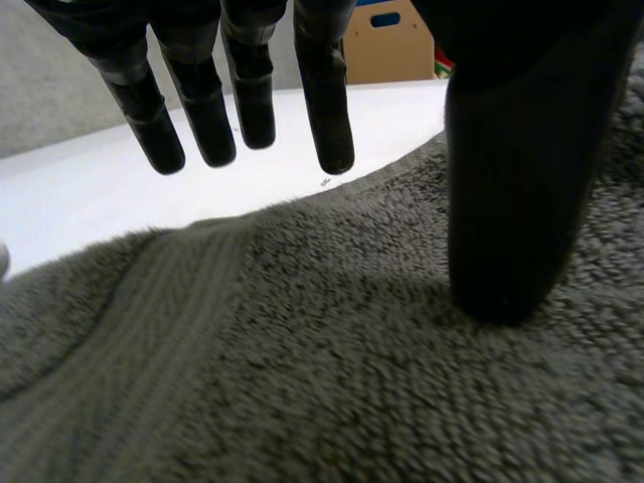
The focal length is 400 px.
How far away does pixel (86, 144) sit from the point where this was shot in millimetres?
527 mm.
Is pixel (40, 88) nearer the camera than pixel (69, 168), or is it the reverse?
Pixel (69, 168).
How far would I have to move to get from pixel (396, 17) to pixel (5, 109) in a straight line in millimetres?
965 mm.
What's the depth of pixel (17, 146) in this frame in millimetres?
532 mm.
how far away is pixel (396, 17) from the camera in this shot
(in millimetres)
1094 mm.
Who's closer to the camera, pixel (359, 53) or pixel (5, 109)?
Pixel (5, 109).
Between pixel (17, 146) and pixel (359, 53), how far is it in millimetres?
953 mm.
